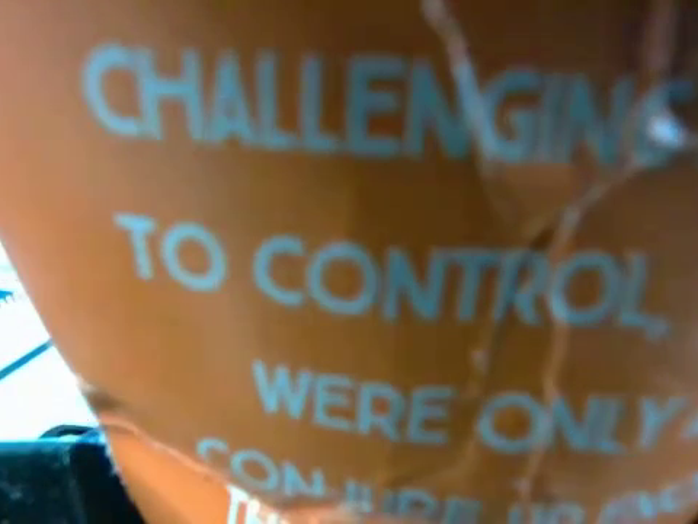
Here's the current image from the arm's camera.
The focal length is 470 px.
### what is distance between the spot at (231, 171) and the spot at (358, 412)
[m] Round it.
0.03

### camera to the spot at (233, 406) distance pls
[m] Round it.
0.06

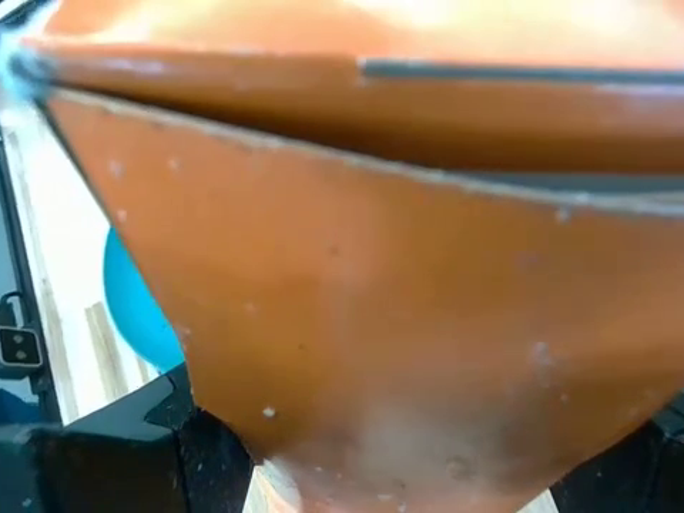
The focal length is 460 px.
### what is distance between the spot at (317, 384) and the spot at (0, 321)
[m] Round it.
0.57

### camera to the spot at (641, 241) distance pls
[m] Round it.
0.05

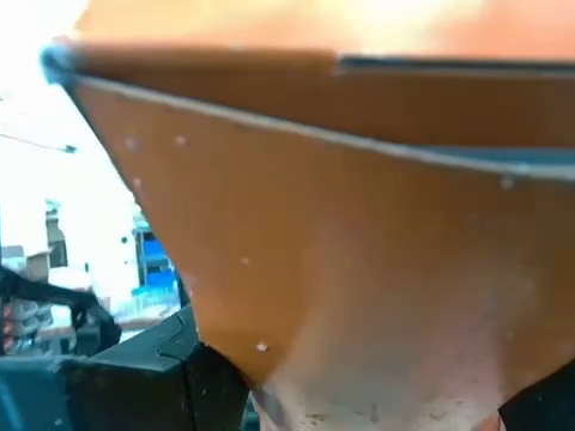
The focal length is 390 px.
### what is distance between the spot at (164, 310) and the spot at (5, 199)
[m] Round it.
1.96

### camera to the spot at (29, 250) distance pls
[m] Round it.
3.75

